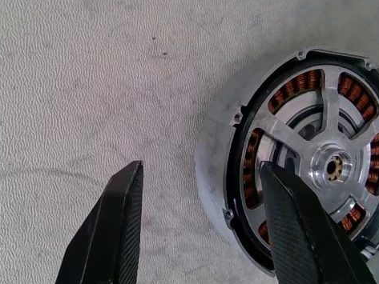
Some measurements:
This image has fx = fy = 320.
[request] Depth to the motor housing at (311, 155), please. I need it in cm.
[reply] 13
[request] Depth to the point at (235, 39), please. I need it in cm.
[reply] 14
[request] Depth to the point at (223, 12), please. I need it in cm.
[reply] 14
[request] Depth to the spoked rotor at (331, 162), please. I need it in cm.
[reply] 13
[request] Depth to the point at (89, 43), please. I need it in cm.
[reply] 12
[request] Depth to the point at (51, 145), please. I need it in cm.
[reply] 12
